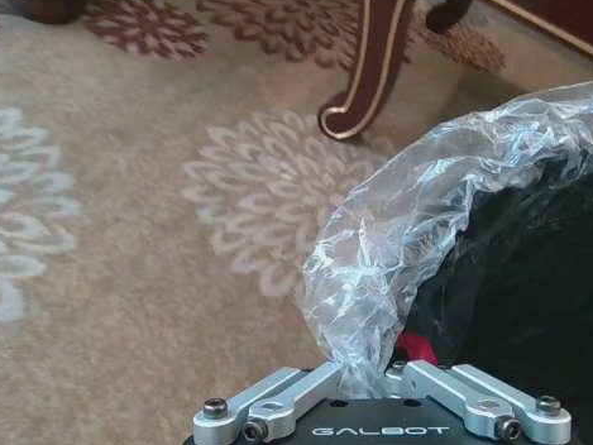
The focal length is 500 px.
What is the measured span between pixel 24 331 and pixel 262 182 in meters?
0.368

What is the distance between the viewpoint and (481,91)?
1.200m

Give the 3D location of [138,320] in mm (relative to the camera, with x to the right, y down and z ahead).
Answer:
(-169, 106, 547)

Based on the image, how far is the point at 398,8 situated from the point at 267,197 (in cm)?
33.1

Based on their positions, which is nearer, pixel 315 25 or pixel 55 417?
pixel 55 417

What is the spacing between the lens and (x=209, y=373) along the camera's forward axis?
526mm

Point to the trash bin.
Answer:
[589,248]

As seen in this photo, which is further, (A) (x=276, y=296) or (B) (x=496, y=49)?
(B) (x=496, y=49)

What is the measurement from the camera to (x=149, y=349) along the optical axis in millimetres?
528

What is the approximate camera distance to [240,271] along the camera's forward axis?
2.062 feet

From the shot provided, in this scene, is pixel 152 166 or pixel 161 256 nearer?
pixel 161 256

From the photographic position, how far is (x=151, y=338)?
0.536 meters

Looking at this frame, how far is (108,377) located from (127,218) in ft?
0.700

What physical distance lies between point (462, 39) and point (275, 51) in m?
0.653

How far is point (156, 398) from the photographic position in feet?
1.621

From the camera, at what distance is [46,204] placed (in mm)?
620

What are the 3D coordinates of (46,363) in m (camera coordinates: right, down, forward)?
(-0.239, 0.136, 0.491)

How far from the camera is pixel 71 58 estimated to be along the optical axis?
82.6 cm
